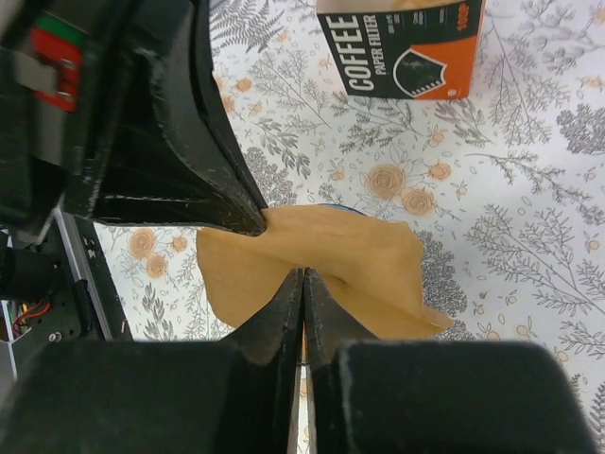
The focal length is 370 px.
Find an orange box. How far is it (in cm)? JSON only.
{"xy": [406, 49], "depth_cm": 32.9}
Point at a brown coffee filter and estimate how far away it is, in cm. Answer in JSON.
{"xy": [366, 257], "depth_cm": 16.9}
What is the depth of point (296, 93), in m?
0.453
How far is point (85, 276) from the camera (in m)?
0.478
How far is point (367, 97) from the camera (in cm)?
42.2
